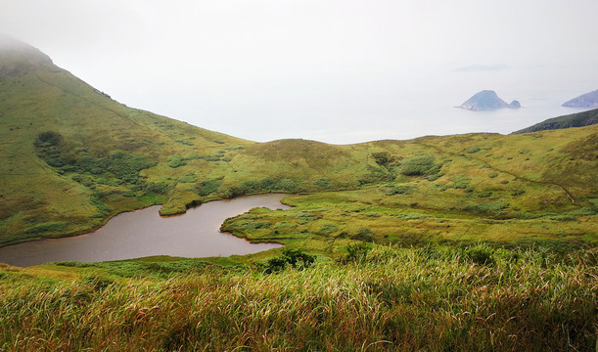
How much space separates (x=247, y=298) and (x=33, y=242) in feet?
292

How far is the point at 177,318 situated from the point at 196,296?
105 cm

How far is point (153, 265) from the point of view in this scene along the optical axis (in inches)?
1848

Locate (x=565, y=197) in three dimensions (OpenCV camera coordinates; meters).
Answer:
(67.30, 5.32, 76.56)

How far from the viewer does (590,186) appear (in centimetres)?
7856

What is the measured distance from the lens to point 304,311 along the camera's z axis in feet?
24.6

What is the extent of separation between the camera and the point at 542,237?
180ft

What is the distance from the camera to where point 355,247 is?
3409 centimetres

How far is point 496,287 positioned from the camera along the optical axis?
8.23 meters

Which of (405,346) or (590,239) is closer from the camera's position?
(405,346)

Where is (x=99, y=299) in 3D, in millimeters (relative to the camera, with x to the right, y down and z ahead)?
(-5568, 3453, 8445)

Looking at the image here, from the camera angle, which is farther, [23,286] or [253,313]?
[23,286]

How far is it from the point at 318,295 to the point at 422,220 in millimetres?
68100

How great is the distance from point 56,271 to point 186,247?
27.9m

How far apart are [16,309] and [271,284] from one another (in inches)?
279

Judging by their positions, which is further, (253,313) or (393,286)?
(393,286)

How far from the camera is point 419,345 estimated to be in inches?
248

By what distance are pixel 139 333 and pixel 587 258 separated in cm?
1754

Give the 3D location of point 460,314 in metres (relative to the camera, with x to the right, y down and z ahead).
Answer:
(3.80, 3.25, 7.12)

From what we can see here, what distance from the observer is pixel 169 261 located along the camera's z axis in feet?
181

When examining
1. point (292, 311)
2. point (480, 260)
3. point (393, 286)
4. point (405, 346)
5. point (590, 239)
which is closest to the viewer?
point (405, 346)

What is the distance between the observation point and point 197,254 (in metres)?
62.5

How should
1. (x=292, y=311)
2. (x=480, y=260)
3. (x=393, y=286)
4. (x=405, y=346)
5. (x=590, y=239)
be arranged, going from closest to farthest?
(x=405, y=346) < (x=292, y=311) < (x=393, y=286) < (x=480, y=260) < (x=590, y=239)
